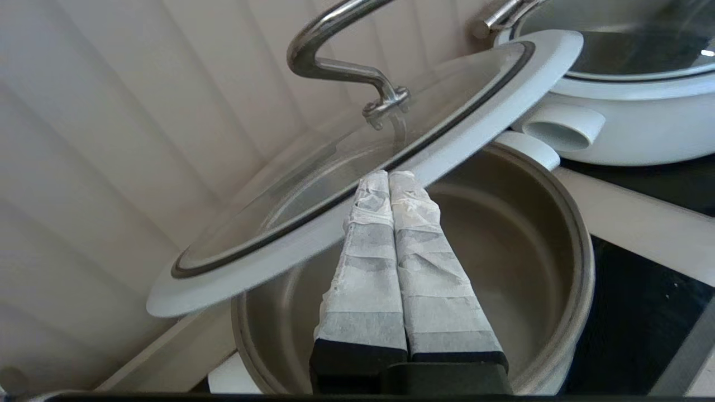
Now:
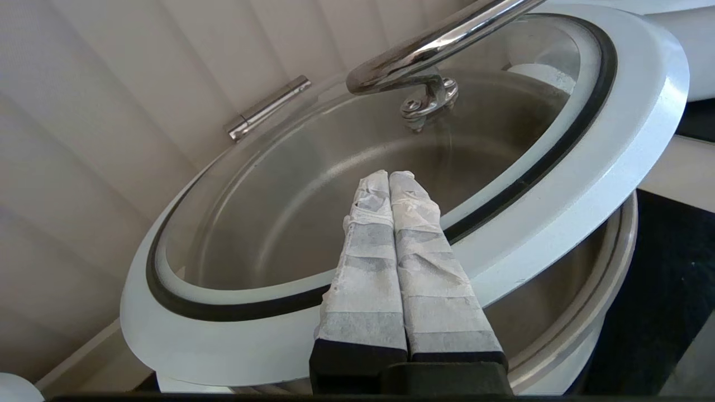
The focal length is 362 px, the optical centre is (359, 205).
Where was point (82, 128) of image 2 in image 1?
[139, 180]
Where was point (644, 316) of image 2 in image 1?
[603, 350]
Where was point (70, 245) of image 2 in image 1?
[120, 278]
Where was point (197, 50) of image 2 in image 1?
[235, 113]
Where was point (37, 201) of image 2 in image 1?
[98, 242]
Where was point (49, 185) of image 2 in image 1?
[109, 228]
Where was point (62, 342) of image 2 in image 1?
[106, 361]
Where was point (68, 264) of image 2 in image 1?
[117, 294]
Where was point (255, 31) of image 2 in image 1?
[283, 95]
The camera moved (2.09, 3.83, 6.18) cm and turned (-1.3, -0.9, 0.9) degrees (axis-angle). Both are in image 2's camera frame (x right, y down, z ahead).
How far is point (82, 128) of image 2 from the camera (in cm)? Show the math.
Same point in image 1: (139, 180)
Lens distortion: small
Corrected for the turn = (139, 180) rotated by (1.3, 0.9, -0.9) degrees = (146, 175)
Shift in x = 146 - 82 = 64 px
Pixels from centre = 146 - 359 = -213 px
Depth = (focal length × move right - pixels from centre × move ahead) / shift = (362 × 2.09 - (-213) × 6.18) / 64 = (756.58 - (-1316.34)) / 64 = 2072.92 / 64 = 32.4 cm
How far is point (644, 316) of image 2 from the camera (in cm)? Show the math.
Same point in image 1: (603, 350)
Lens distortion: small
Corrected for the turn = (603, 350) rotated by (1.3, 0.9, -0.9) degrees = (611, 338)
Shift in x = 611 - 644 = -33 px
Pixels from centre = 611 - 359 = 252 px
Depth = (focal length × move right - pixels from centre × move ahead) / shift = (362 × 2.09 - 252 × 6.18) / (-33) = (756.58 - 1557.36) / (-33) = -800.78 / (-33) = 24.3 cm
